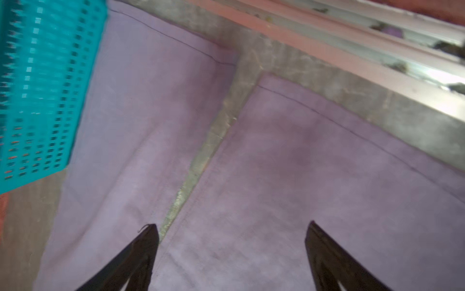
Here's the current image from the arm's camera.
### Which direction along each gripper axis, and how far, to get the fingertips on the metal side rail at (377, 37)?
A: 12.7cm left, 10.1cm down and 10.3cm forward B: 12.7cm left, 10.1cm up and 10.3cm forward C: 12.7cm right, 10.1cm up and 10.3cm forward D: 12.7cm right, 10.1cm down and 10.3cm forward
C: 12.7cm right, 10.1cm up and 10.3cm forward

